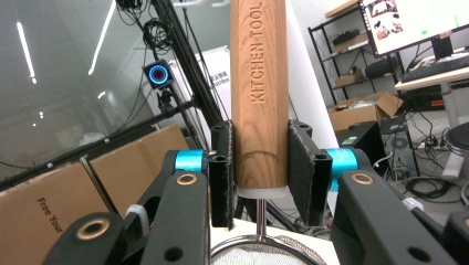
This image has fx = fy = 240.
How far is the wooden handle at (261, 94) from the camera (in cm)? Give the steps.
Real size ≈ 2.8 cm
Opposite edges: (231, 94), (288, 94)
Size in the image = 288 − 231 = 57 px
Depth = focal length × real size / size in the image = 240 × 2.8 / 57 = 11.8 cm
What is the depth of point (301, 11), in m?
2.929
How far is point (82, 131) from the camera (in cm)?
235.2
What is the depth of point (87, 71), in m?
2.438
